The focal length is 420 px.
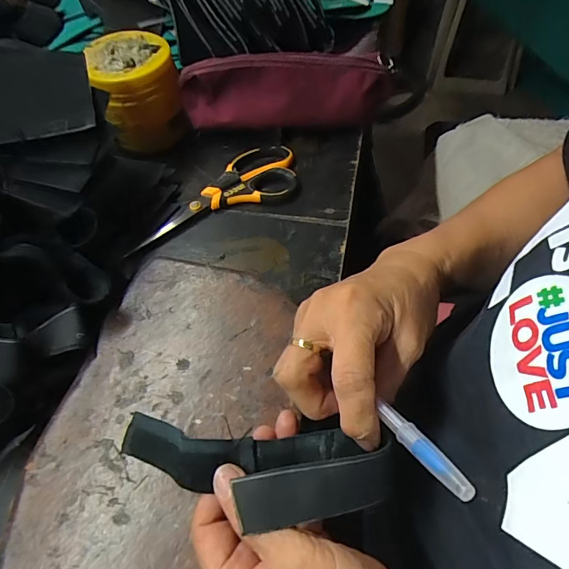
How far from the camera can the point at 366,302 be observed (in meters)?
0.223

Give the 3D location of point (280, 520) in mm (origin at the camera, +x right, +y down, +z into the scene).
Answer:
(-2, 112, 200)

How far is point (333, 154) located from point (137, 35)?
25.1cm

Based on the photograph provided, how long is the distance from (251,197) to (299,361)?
0.829 feet

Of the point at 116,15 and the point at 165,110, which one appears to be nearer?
the point at 165,110

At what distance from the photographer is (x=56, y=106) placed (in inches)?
14.01

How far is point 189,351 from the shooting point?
32.4 centimetres

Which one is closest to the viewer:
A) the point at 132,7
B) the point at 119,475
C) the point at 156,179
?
the point at 119,475

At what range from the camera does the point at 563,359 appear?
0.184 metres

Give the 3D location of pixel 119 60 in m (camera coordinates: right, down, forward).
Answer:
(-0.168, -0.228, 0.428)

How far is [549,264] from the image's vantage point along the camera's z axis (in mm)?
206

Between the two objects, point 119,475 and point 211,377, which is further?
point 211,377

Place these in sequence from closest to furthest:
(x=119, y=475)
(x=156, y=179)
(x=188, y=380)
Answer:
(x=119, y=475)
(x=188, y=380)
(x=156, y=179)

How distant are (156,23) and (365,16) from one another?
299 millimetres

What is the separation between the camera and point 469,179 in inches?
26.67

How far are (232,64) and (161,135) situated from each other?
115 mm

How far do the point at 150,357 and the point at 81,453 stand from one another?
78 mm

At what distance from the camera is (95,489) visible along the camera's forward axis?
0.273 meters

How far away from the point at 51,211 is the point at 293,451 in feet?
0.903

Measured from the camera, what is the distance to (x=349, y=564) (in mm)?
191

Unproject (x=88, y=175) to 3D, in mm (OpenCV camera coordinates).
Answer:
(-166, -93, 356)

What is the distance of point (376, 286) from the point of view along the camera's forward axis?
0.234m

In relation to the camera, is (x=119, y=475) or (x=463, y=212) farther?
(x=463, y=212)
